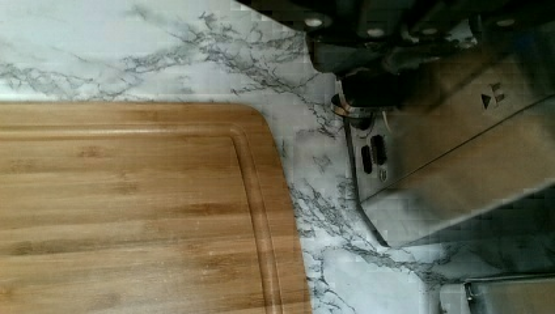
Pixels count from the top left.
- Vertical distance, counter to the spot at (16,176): 1.9 centimetres.
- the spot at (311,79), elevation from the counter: 0.0 centimetres.
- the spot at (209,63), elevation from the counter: 0.0 centimetres.
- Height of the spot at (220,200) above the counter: 1.7 centimetres.
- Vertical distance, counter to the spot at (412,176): 8.5 centimetres.
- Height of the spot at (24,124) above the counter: 1.9 centimetres.
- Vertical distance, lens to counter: 25.3 centimetres.
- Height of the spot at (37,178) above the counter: 1.8 centimetres.
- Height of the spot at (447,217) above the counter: 8.7 centimetres.
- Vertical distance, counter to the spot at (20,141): 1.9 centimetres.
